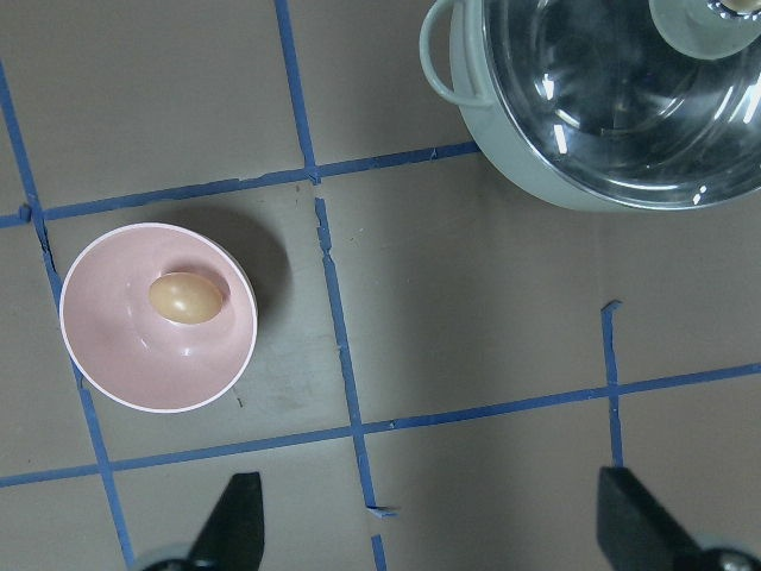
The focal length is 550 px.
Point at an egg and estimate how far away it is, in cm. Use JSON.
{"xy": [183, 297], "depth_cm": 45.2}
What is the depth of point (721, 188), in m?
0.35
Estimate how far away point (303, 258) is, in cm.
47.9
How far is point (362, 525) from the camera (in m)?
0.53
